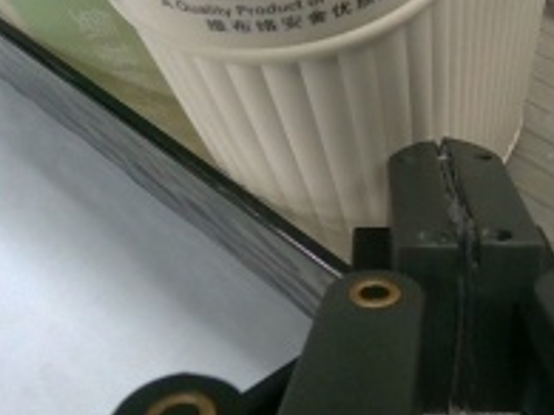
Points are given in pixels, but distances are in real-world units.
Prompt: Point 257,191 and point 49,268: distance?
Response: About 5.1 in apart.

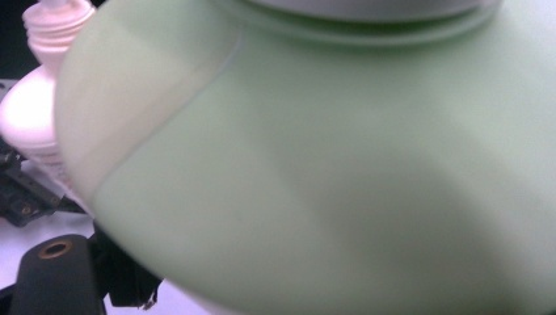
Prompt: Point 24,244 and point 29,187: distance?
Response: About 2.6 in apart.

